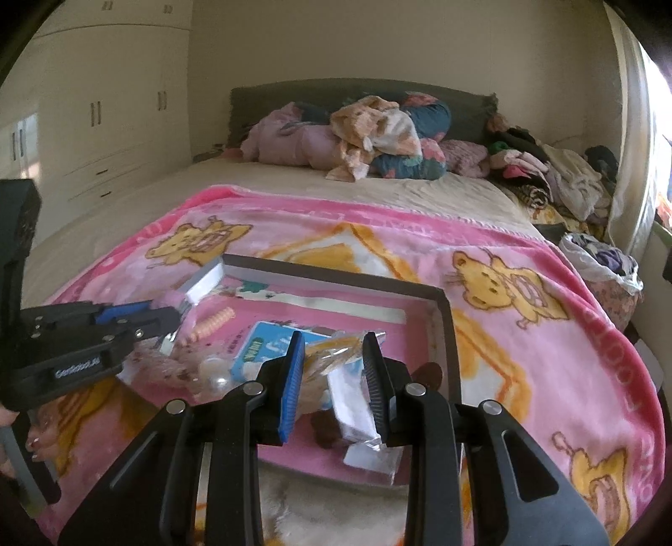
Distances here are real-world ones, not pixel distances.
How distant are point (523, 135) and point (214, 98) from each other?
8.833 feet

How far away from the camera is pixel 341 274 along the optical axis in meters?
0.31

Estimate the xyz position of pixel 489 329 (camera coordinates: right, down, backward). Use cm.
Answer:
(19.1, 6.6, -27.0)

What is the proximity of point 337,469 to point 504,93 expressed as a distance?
232.4 centimetres

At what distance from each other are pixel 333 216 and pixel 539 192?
4.063 ft

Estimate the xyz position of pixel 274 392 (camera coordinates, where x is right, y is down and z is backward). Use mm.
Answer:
(-20, 39, -79)

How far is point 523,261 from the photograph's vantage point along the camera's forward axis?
16.44 inches

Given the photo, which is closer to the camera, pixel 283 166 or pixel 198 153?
pixel 283 166

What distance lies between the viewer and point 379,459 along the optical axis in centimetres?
14.8

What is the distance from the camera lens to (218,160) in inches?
60.17

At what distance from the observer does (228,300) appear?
1.018 ft

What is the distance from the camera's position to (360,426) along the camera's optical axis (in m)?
0.13

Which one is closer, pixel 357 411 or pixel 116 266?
pixel 357 411

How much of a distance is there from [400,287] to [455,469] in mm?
264

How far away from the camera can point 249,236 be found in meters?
0.46

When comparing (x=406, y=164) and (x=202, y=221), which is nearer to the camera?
(x=202, y=221)

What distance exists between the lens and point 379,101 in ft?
3.13
